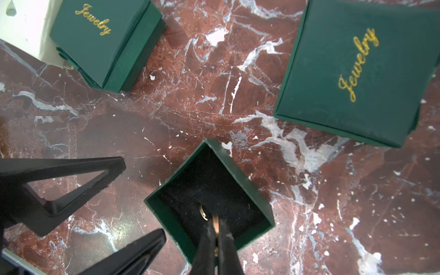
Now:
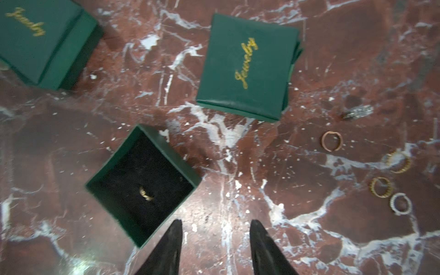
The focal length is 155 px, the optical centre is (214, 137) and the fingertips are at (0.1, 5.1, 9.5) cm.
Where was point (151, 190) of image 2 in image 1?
[211, 212]
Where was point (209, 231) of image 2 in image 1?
[274, 266]
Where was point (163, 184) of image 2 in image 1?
[226, 208]
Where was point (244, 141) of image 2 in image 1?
[332, 166]
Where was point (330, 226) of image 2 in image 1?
out of view
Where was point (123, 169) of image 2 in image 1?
[182, 185]
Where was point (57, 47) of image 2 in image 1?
[122, 46]
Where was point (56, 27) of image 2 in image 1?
[122, 24]
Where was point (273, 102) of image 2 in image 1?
[395, 122]
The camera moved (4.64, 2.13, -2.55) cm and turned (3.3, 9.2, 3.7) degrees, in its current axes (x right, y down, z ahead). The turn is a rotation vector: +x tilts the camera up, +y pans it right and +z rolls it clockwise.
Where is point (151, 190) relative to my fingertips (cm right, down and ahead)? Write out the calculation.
Match in image 1: (211, 212)
Lens distortion: small
Without the rotation = (211, 212) rotated by (-3.3, -9.2, -3.7) degrees = (191, 225)
Disparity in x = 191 - 151 = 40 px
Pixels from centre = 191 - 214 = -23 px
Depth = (focal length * move right - pixels from centre * move ahead) / disparity = (155 * 4.64 - (-23) * (-2.55)) / 40 = (719.2 - 58.65) / 40 = 660.55 / 40 = 16.5 cm
Right of the camera ≈ -6.7 cm
Down from the camera ≈ 5.2 cm
From the fingertips = (right, down, depth) - fingertips = (-6.7, 5.2, 16.5) - (0.1, 5.1, 9.5) = (-6.8, 0.1, 7.0) cm
Would the fingertips close on that exact spot? no
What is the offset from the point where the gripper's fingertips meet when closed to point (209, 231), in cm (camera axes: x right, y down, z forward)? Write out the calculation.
Match in image 1: (274, 266)
Lens distortion: small
Without the rotation = (274, 266) rotated by (-3.3, -9.2, -3.7) degrees = (257, 271)
Disparity in x = 257 - 209 = 48 px
Pixels from centre = 257 - 214 = 43 px
Depth = (focal length * move right - pixels from centre * move ahead) / disparity = (155 * 4.64 - 43 * (-2.55)) / 48 = (719.2 - (-109.65)) / 48 = 828.85 / 48 = 17.3 cm
Right of the camera ≈ -0.5 cm
Down from the camera ≈ 9.7 cm
From the fingertips = (right, down, depth) - fingertips = (-0.5, 9.7, 17.3) - (0.1, 5.1, 9.5) = (-0.6, 4.6, 7.8) cm
Would the fingertips close on that exact spot? no
